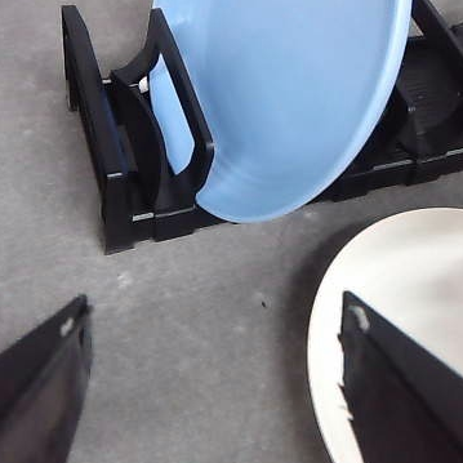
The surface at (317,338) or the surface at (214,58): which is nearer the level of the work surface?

The surface at (317,338).

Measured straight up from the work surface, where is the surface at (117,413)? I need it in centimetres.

0.0 cm.

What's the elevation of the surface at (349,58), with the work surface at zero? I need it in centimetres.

13.2 cm.

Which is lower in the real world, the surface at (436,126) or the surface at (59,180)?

The surface at (59,180).

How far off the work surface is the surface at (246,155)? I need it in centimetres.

4.1 cm.

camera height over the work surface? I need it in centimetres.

31.4 cm.

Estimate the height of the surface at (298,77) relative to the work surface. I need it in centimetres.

9.7 cm.

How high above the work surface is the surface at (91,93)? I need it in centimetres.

7.8 cm.

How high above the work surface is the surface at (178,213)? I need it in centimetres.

2.2 cm.

